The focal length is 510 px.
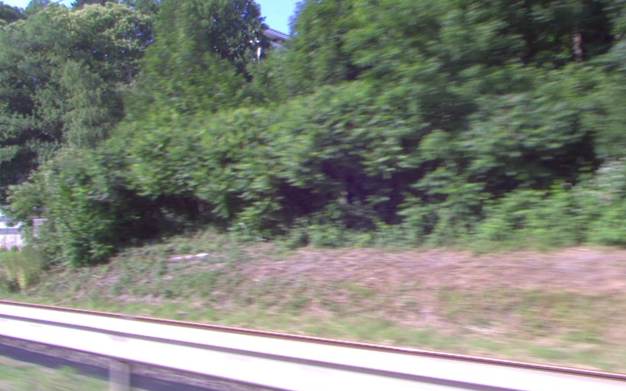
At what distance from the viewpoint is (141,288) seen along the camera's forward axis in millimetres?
18530

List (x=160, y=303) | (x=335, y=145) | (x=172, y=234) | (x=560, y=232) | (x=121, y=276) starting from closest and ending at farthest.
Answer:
(x=560, y=232)
(x=335, y=145)
(x=160, y=303)
(x=121, y=276)
(x=172, y=234)

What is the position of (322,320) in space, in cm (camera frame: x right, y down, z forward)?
(25, 296, 1258)

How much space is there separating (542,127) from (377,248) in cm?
581

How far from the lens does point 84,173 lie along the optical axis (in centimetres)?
2204

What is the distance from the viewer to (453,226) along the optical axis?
1454cm

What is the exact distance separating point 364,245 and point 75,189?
13023 millimetres

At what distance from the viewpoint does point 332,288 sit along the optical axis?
45.8 feet

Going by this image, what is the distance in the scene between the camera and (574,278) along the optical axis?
10.5 m

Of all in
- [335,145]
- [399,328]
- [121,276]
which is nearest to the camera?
[399,328]

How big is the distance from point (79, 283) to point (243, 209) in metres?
7.19

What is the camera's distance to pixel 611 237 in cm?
1098

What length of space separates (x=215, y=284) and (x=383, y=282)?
5925 mm

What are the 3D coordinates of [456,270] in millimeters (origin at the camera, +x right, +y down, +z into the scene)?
(3583, 1789, 12405)

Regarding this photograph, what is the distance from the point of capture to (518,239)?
12805mm

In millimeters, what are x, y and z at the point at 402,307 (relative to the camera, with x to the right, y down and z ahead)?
(2140, 2585, 12006)

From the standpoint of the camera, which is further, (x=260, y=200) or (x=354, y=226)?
(x=260, y=200)

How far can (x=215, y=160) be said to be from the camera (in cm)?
1853

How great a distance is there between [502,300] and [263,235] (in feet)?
31.7

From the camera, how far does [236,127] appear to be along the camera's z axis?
1797 cm

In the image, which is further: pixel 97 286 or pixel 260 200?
pixel 97 286

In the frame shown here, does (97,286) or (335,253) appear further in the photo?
(97,286)

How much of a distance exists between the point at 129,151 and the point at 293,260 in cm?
944
